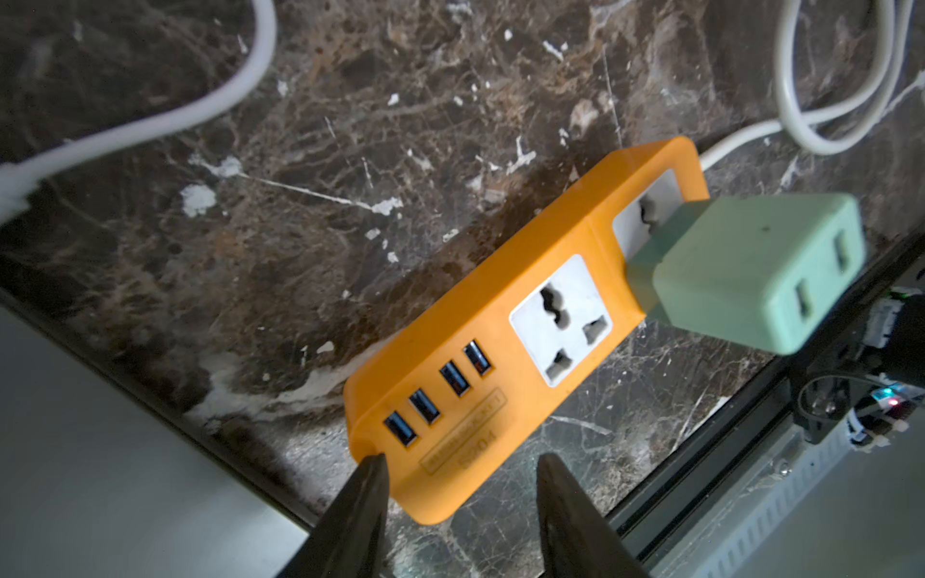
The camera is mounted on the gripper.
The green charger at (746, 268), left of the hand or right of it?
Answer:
right
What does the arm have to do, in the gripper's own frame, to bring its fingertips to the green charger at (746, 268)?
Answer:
right 0.078 m, up 0.053 m and forward 0.019 m
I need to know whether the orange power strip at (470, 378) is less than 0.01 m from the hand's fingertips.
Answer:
no
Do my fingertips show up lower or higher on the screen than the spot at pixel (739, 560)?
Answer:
higher
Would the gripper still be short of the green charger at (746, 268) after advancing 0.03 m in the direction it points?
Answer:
no
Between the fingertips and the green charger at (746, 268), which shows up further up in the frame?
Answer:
the green charger at (746, 268)
